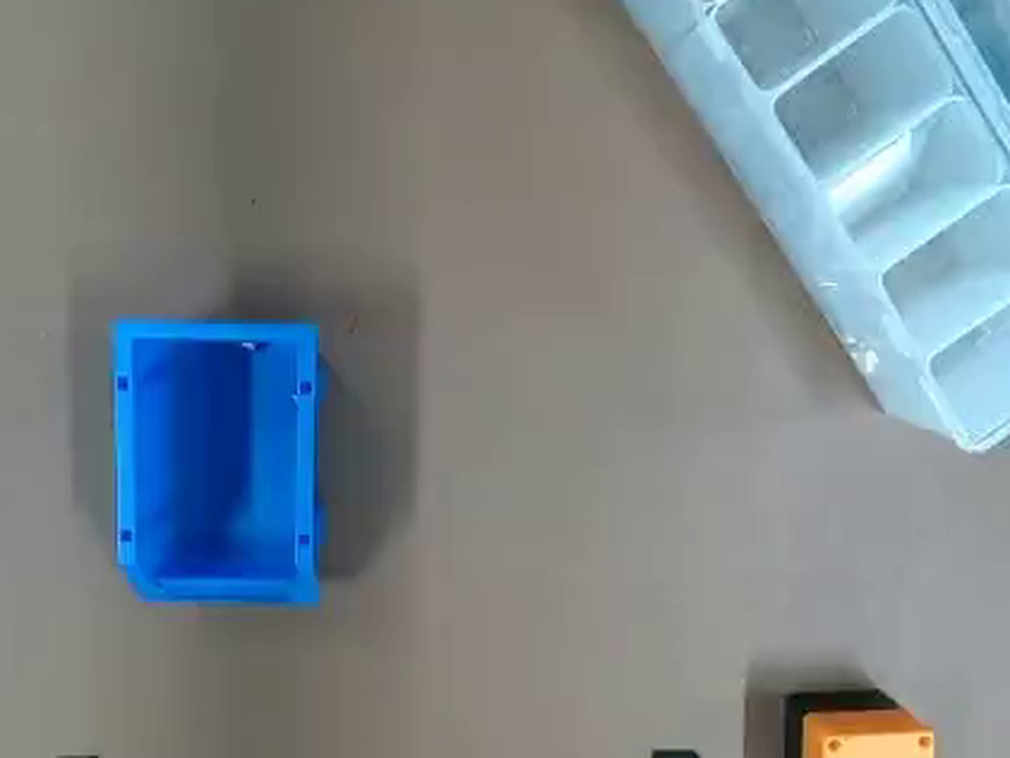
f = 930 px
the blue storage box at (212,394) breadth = 11.3 cm.
